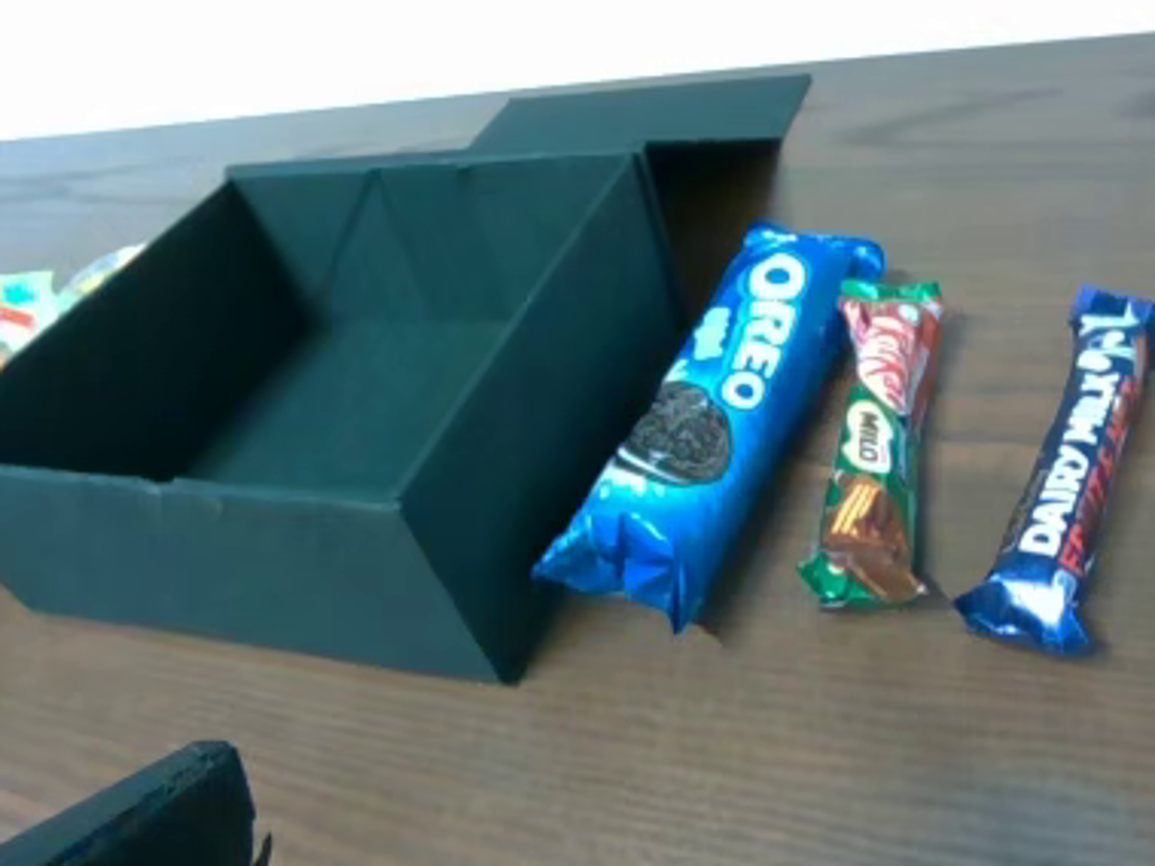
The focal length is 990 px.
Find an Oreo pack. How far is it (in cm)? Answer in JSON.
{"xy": [644, 541], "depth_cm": 27.3}
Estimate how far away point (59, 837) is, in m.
0.072
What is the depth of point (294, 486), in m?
0.383
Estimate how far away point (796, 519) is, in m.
0.320
